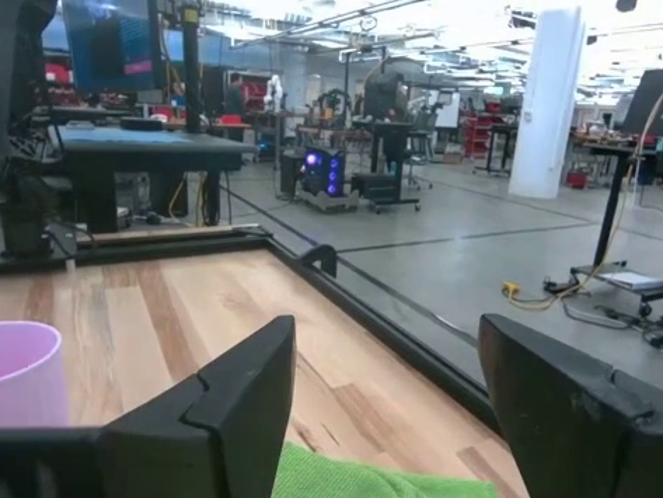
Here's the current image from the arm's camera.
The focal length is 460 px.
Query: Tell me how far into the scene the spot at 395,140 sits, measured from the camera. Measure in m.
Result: 5.06 m
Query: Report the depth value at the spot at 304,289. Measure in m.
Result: 0.66 m
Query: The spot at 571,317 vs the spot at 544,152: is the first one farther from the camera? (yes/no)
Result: no
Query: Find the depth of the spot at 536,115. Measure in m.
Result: 5.19 m
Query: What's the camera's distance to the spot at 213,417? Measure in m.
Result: 0.06 m
